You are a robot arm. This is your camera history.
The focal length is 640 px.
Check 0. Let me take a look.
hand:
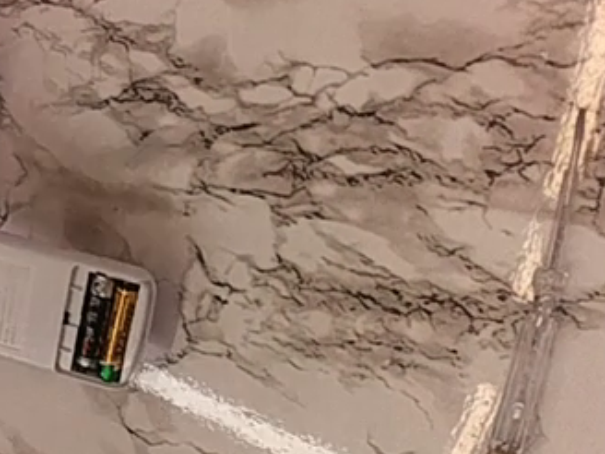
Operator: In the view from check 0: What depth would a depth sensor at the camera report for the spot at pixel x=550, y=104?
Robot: 21.8 cm
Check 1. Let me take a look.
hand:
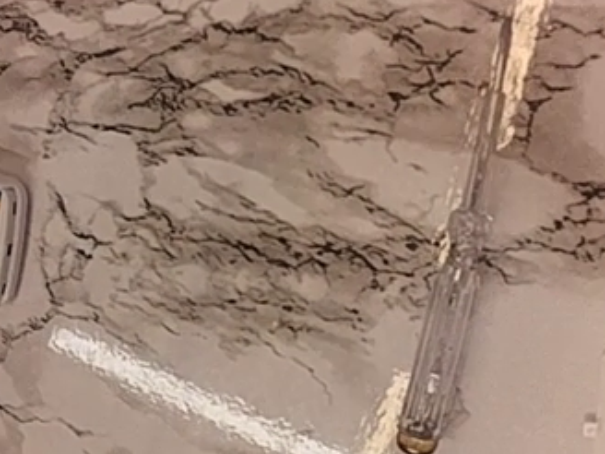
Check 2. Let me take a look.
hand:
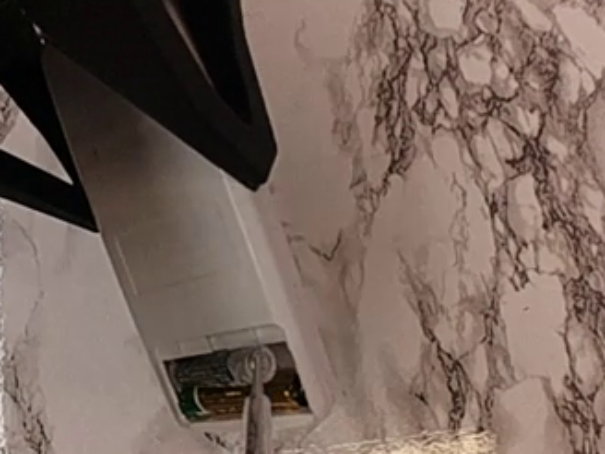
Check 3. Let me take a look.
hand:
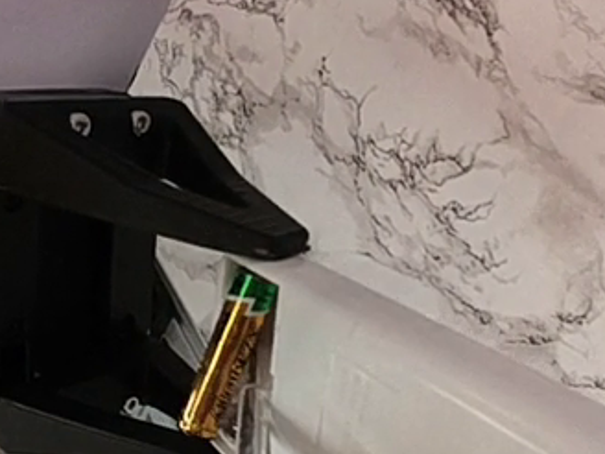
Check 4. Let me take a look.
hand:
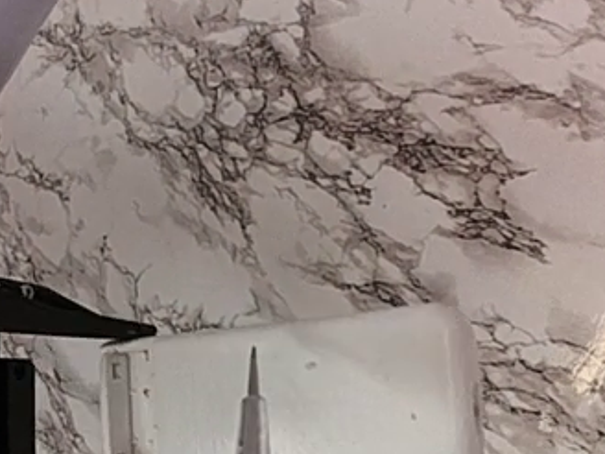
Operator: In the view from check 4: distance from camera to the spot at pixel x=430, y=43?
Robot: 43.0 cm
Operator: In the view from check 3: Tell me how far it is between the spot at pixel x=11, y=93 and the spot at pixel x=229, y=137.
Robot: 33.8 cm
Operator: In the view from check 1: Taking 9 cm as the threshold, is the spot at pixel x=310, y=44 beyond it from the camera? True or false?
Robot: true
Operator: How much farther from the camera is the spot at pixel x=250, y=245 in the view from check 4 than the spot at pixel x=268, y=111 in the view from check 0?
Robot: 18.4 cm
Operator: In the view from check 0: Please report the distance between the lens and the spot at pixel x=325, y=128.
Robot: 25.3 cm
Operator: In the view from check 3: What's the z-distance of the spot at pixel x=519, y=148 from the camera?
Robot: 31.3 cm
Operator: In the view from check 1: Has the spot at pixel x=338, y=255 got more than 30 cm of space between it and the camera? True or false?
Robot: false
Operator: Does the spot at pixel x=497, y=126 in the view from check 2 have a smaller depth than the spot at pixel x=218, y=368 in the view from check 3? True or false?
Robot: false
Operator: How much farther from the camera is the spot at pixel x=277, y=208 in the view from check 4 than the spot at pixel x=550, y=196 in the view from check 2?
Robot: 9.7 cm
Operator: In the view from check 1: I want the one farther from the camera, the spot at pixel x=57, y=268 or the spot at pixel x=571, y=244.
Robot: the spot at pixel x=57, y=268
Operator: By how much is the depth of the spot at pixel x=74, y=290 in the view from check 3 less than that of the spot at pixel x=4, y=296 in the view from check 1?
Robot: 4.5 cm
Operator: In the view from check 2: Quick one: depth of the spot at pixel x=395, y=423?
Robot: 29.8 cm
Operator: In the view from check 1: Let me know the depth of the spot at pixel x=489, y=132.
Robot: 18.2 cm
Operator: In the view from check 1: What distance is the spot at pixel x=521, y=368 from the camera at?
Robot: 18.3 cm
